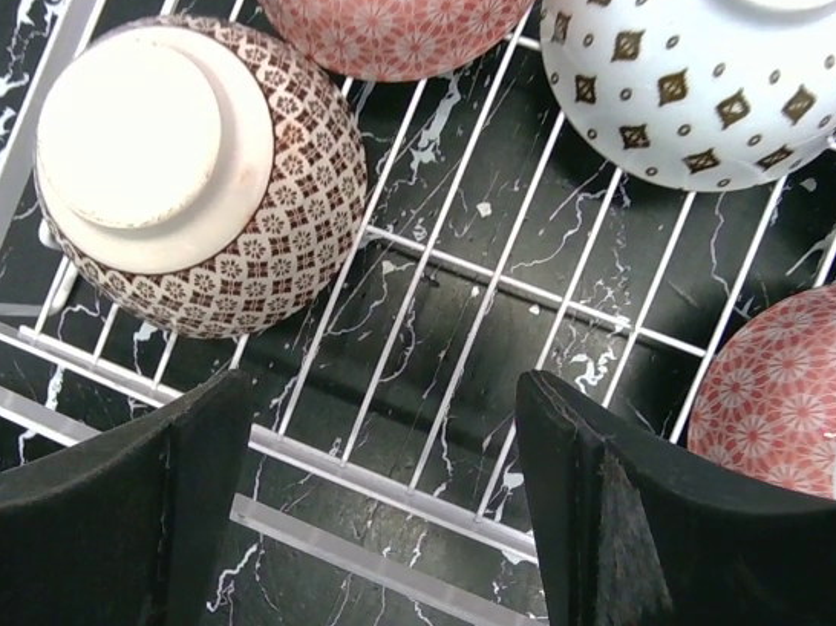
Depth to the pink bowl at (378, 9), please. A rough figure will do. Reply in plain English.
Its depth is about 19 centimeters.
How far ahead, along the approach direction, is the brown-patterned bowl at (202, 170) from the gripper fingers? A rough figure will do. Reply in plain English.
About 5 centimeters.
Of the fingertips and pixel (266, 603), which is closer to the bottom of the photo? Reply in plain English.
Pixel (266, 603) is nearer the bottom of the photo than the fingertips.
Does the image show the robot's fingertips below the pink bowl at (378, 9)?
Yes.
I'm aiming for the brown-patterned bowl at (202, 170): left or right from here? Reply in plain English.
Left, I think.
